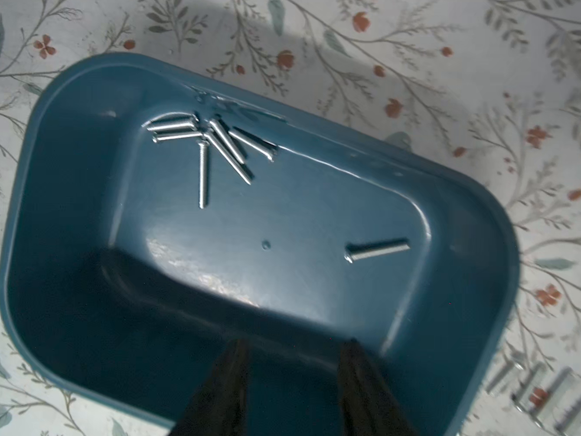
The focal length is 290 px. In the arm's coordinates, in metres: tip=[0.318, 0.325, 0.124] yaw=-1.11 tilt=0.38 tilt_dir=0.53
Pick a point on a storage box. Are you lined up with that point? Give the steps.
Storage box: at (474, 275)
Going straight down, the gripper lands at: (303, 249)
Offset right in the image ≈ 0.100 m
Offset up in the image ≈ -0.004 m
Image right, in the arm's axes = (cos(yaw), sin(yaw)) = (cos(-1.11), sin(-1.11)) = (0.445, -0.896)
Image up, in the arm's axes = (-sin(yaw), cos(yaw)) = (0.896, 0.445)
Move = offset right · image right + offset up · image up = 0.100 · (0.445, -0.896) + (-0.004) · (0.896, 0.445) = (0.041, -0.091) m
New position = tip + move = (0.318, 0.325) + (0.041, -0.091) = (0.359, 0.234) m
Distance to move = √(0.041² + (-0.091)²) = 0.100 m
Lined up (within 0.02 m)? 0.100 ≥ 0.02, so no
